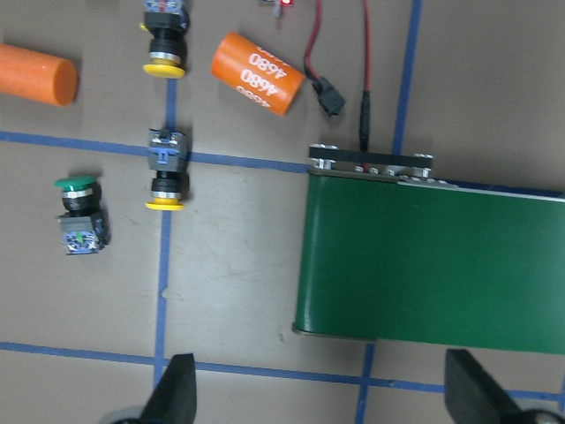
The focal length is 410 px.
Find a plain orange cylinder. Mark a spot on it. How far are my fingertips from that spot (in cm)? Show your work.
Where the fingertips would meet: pixel (316, 360), depth ≈ 16.0 cm
Plain orange cylinder: pixel (32, 75), depth ≈ 37.4 cm
Ahead = object depth - fingertip depth = 37.4 - 16.0 = 21.4 cm
Right of the fingertips ≈ -24.4 cm
Down from the fingertips ≈ -18.4 cm
Total distance = √(ahead² + right² + down²) = √(21.4² + (-24.4)² + (-18.4)²) = 37.3 cm
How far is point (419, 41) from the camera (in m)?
0.415
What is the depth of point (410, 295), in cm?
38.8
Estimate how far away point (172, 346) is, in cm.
46.9
